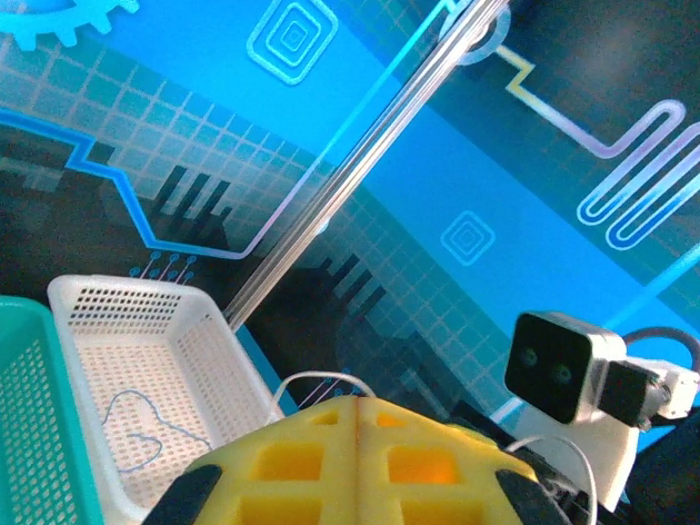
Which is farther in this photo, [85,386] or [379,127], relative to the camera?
[379,127]

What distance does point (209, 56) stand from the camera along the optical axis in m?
0.53

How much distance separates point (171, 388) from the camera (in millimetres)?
688

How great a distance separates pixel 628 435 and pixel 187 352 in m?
0.69

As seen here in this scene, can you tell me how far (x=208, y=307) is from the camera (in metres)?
0.75

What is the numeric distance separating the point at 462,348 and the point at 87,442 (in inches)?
21.40

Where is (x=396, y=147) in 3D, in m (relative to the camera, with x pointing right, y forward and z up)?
(0.087, 0.818, 0.217)

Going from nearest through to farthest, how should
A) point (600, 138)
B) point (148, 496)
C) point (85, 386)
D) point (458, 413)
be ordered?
point (458, 413) < point (85, 386) < point (148, 496) < point (600, 138)

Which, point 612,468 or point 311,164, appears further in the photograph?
point 311,164

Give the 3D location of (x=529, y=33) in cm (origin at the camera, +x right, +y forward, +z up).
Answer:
(29.5, 70.3, 37.5)

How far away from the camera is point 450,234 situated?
2.468 ft

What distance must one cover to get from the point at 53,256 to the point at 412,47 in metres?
0.65

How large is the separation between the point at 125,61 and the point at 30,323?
32.5 cm

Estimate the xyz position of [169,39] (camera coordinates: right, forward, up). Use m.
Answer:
(-0.207, 0.492, 0.256)

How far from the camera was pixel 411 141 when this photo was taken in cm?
80.2

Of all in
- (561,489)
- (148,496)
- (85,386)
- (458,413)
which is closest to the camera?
(561,489)

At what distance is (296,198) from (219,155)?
0.21 m

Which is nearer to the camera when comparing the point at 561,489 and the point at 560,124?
the point at 561,489

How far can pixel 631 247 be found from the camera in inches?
24.04

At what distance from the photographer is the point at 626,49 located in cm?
63.0

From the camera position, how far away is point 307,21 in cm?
58.1

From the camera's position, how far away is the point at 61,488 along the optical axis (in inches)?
16.30

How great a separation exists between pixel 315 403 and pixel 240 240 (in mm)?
355
